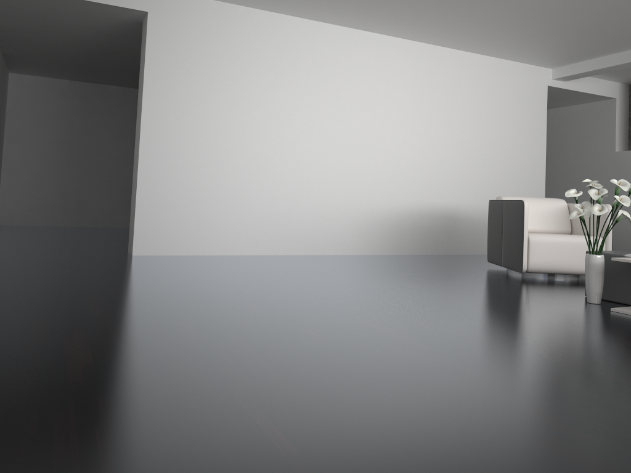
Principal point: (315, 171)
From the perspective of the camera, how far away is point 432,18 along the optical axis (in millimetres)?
5572

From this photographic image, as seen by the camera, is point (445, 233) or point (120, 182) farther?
point (120, 182)

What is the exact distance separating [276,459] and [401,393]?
572 millimetres

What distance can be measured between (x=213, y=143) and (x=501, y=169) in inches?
147

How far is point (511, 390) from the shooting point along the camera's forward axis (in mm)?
1732

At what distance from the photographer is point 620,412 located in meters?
1.58

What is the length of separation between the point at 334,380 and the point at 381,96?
4.72m

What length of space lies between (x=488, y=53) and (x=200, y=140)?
12.4 feet

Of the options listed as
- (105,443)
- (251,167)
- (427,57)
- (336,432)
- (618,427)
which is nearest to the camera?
(105,443)

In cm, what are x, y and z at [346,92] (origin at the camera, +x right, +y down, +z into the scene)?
(34, -87, 596)

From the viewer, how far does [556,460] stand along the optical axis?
1.26 meters

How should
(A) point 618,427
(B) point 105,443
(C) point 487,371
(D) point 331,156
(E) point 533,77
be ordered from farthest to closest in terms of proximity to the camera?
1. (E) point 533,77
2. (D) point 331,156
3. (C) point 487,371
4. (A) point 618,427
5. (B) point 105,443

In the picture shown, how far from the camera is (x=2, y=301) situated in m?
2.72

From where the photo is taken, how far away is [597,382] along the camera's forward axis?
1.85 meters

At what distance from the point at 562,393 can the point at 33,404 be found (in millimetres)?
1561

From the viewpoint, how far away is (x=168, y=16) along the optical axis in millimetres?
5144

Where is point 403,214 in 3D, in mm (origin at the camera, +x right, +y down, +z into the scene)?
(1009, 490, 6236)

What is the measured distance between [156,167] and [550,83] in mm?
5308

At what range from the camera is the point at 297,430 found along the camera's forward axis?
136 cm

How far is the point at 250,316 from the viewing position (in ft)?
8.65

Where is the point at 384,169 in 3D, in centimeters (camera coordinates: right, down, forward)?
(79, -2, 615)

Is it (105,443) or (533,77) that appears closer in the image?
(105,443)

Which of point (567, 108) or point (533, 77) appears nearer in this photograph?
point (533, 77)
